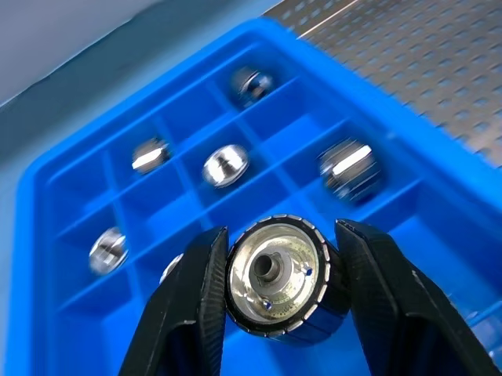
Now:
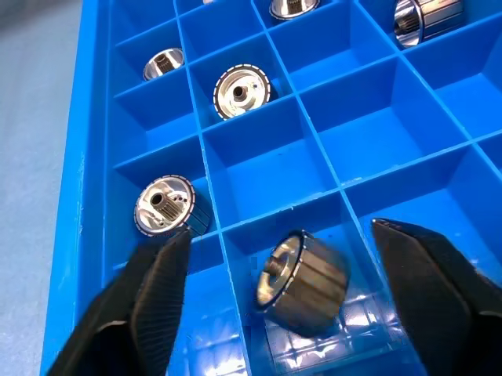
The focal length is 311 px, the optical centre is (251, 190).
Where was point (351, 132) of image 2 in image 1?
hidden
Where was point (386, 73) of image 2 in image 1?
hidden
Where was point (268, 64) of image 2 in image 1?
hidden
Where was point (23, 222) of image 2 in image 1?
out of view
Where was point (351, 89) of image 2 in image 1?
hidden
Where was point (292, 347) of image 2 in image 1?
out of view
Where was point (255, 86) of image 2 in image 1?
hidden
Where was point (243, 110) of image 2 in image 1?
hidden
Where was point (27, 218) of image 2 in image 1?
out of view
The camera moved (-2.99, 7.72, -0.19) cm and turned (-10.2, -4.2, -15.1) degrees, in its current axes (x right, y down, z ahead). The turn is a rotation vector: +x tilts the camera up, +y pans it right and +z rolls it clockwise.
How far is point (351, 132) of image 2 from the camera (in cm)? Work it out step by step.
In image 1: hidden, so can't triangulate
Depth by eye ≈ 16.8 cm
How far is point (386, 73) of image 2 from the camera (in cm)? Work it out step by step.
In image 1: hidden, so can't triangulate
Depth by eye ≈ 14.9 cm
